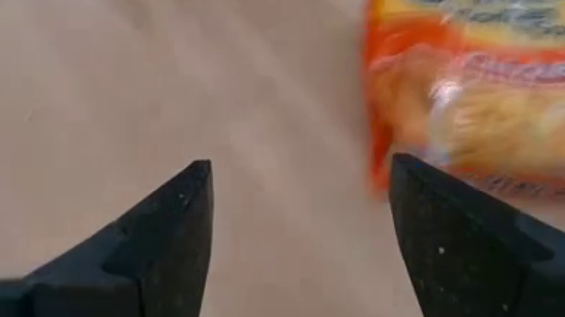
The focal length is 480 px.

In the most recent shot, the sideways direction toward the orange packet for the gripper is right.
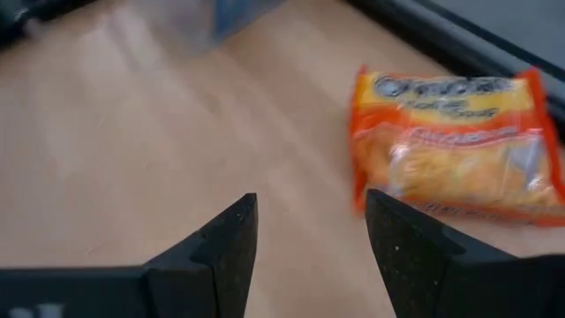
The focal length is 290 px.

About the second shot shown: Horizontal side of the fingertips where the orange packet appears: right
